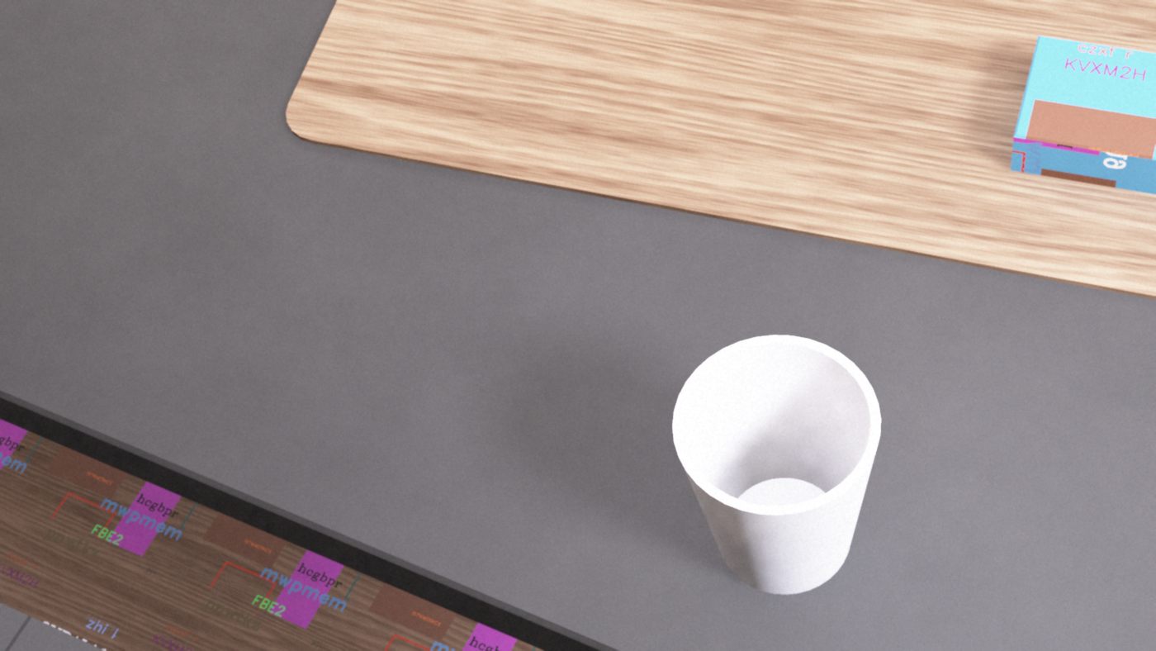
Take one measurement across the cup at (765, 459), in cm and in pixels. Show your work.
Real size ≈ 6.4 cm
Edge pixels: (674, 434), (866, 487)
Size in pixels = √((866 − 674)² + (487 − 434)²) = 199 px
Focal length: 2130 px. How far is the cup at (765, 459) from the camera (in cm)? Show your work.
Depth = focal length × real size / size in pixels = 2130 × 6.4 / 199 = 68.5 cm
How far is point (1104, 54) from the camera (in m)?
0.831
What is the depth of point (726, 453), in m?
0.746
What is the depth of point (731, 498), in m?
0.683
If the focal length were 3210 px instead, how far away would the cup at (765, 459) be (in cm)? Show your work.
Depth = focal length × real size / size in pixels = 3210 × 6.4 / 199 = 103.2 cm
